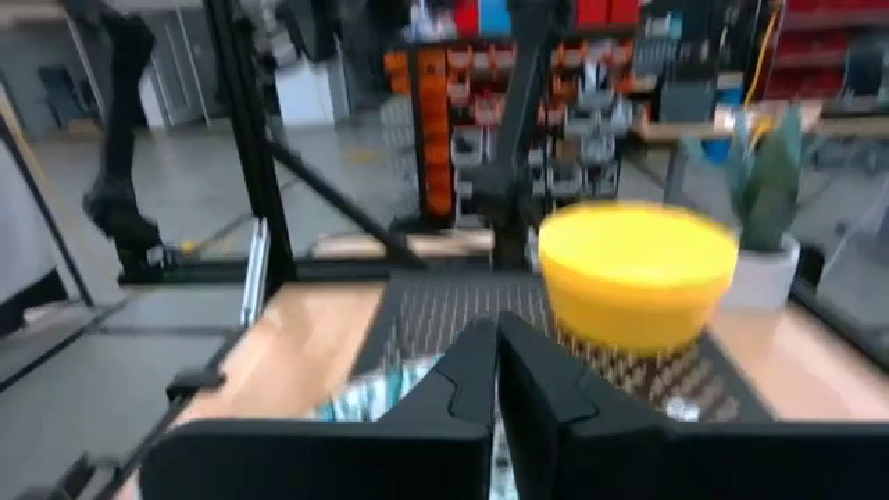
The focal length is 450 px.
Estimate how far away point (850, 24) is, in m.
3.986
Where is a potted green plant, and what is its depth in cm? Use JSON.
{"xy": [764, 161], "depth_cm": 50.9}
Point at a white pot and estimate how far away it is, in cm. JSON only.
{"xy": [757, 292], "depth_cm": 56.7}
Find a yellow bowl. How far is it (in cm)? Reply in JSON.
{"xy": [636, 257], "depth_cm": 26.7}
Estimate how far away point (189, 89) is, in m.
4.566
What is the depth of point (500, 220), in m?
0.664
